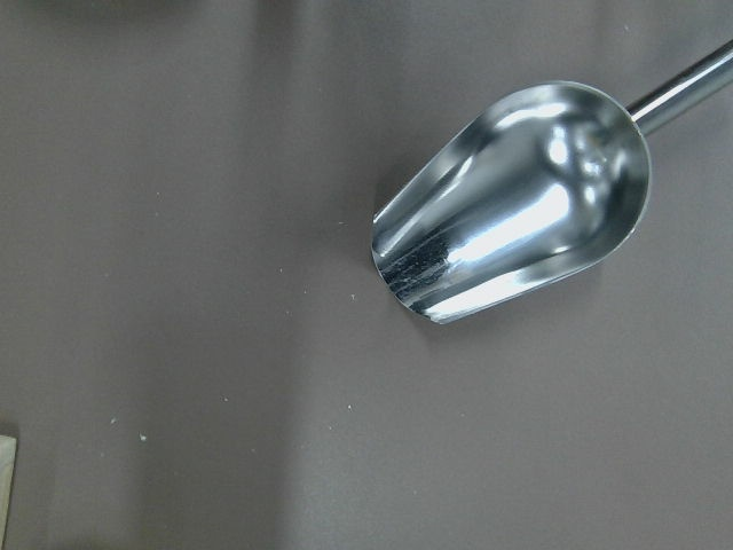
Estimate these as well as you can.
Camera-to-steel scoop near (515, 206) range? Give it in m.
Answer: 0.283 m
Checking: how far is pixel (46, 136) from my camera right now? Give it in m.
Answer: 0.299 m
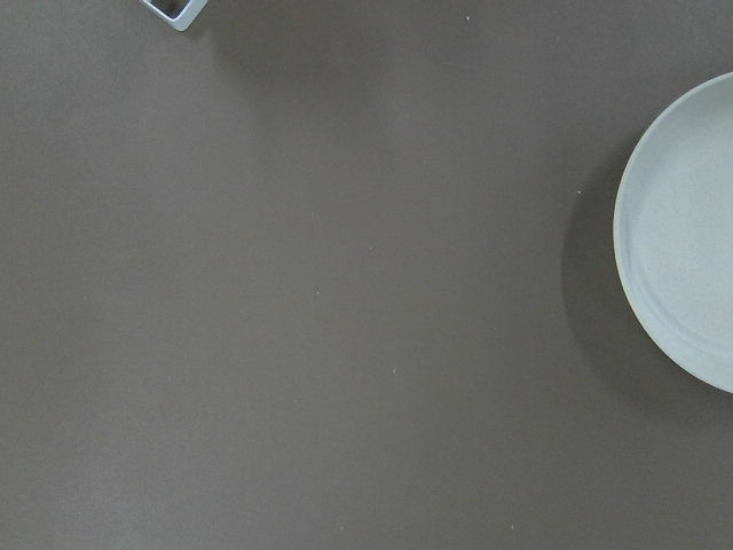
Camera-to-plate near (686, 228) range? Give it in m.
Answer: 0.334 m
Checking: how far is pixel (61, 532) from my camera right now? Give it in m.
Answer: 0.345 m
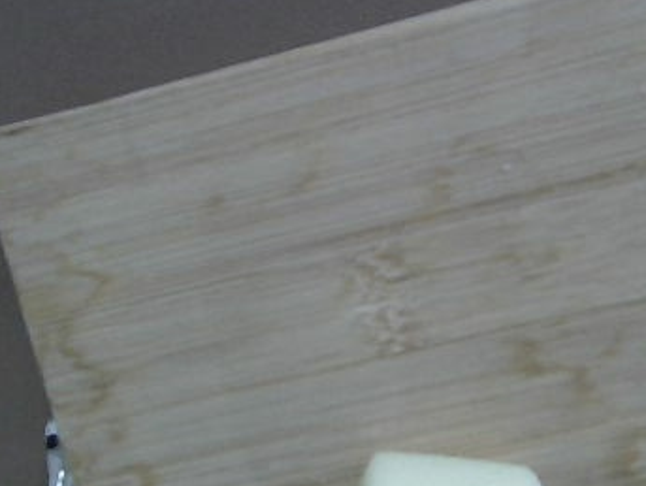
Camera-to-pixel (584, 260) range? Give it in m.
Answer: 0.162 m
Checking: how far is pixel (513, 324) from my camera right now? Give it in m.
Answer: 0.165 m
